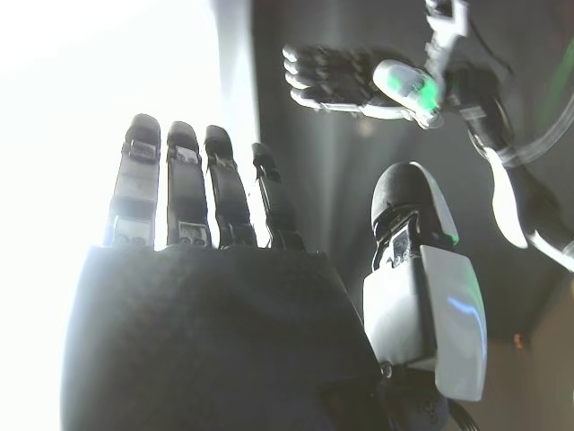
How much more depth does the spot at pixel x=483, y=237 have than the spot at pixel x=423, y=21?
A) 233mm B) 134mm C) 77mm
A
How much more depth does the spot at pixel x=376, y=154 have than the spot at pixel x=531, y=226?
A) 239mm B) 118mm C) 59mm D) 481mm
A
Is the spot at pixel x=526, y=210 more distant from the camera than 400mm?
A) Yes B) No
A
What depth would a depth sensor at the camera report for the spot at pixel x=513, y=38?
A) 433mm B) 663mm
B
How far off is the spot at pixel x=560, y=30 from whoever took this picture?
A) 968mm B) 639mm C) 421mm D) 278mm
B
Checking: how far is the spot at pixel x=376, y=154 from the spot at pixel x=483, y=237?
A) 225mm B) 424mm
B
